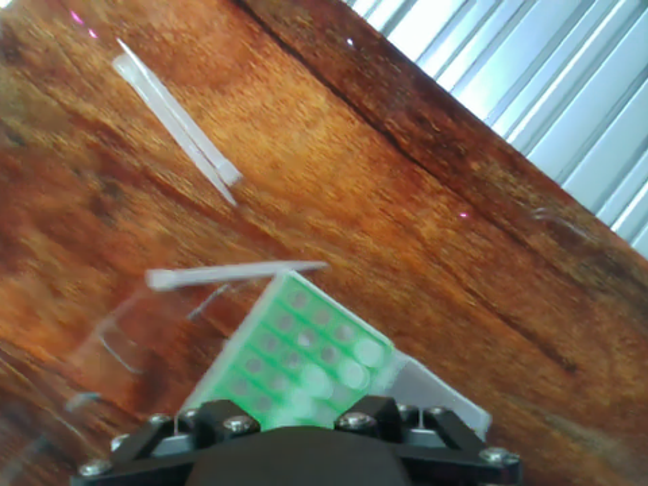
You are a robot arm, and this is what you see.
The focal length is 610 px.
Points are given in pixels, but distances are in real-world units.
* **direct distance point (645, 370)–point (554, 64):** 29 centimetres
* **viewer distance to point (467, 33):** 55 centimetres
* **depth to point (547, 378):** 55 centimetres
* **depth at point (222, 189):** 53 centimetres
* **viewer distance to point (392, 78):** 54 centimetres
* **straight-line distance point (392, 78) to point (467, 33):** 8 centimetres
